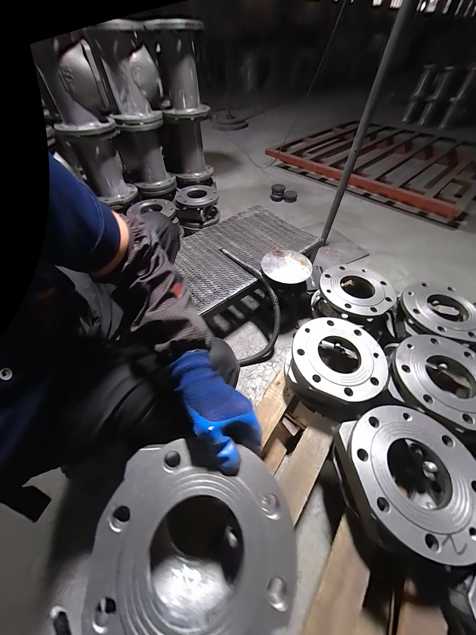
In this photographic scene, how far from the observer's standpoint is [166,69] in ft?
2.584

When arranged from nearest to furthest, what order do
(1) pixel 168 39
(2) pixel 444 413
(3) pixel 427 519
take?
(3) pixel 427 519, (2) pixel 444 413, (1) pixel 168 39

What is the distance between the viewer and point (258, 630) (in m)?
0.204

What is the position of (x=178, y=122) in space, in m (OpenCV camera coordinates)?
(-0.253, -0.823, 0.893)

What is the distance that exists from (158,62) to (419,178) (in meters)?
1.802

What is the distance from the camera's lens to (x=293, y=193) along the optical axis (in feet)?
4.482

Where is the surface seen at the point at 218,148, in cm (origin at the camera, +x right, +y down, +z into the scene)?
(-18.7, -165.2, 207.0)

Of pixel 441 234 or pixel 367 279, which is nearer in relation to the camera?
pixel 367 279

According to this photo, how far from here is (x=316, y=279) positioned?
782 mm

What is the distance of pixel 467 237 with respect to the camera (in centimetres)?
111.3

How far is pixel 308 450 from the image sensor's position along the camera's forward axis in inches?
19.23

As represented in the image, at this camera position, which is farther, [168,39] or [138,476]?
[168,39]

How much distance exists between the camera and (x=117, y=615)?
0.669ft

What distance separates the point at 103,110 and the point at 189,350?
38.86 inches

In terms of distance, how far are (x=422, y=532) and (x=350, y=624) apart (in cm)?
19.2

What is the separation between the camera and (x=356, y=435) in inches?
15.89

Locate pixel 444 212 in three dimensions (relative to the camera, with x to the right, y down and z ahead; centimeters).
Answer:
(117.7, -59.8, 120.5)

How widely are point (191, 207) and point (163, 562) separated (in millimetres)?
1092

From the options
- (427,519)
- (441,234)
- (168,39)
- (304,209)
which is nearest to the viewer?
(427,519)

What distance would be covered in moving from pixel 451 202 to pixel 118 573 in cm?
180.4

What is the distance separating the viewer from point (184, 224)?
3.347 ft

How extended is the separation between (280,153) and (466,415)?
68.98 inches

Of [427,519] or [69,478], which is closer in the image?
[427,519]
